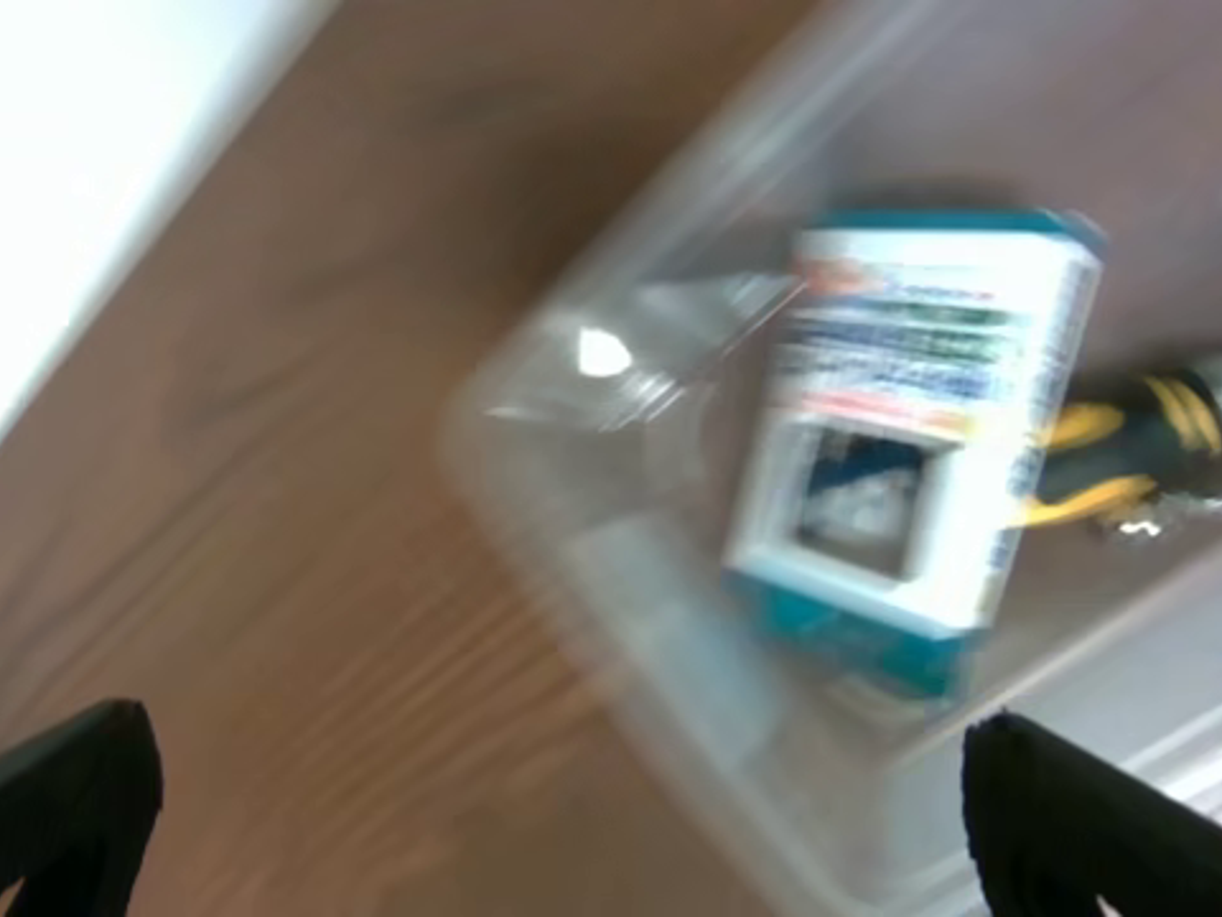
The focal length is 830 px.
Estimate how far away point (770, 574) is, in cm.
28.5
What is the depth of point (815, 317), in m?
0.27
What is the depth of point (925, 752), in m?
0.28
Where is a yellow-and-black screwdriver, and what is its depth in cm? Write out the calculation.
Position in the image: (1131, 444)
Opposite edges: (1172, 374), (1206, 467)
Apparent span = sqrt((1206 - 1172)^2 + (467 - 374)^2) = 99 px
True span ≈ 3.0 cm
Depth = focal length * true span / apparent span = 830 * 3.0 / 99 = 25.2 cm
